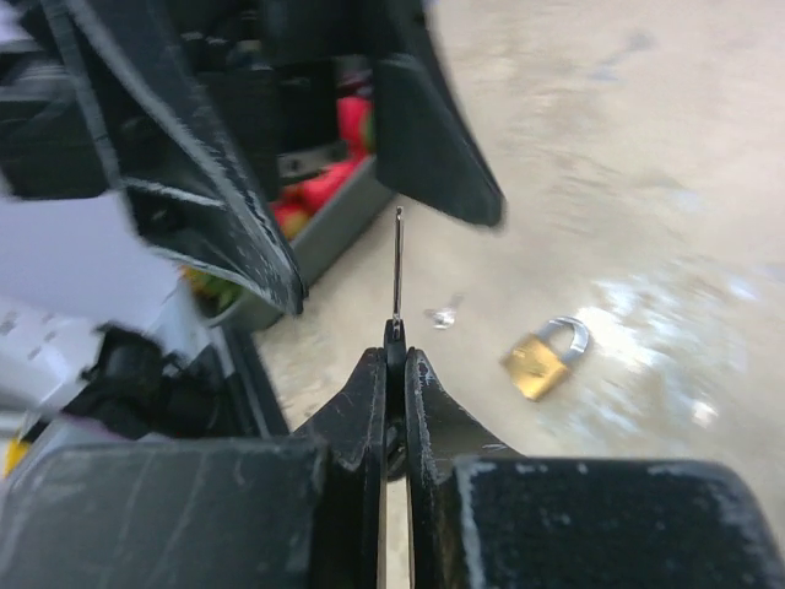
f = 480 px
- the brass padlock at (x=532, y=365) range from camera (centimeters): 31.6
- the brass padlock at (x=532, y=365) real width (centimeters): 3.6
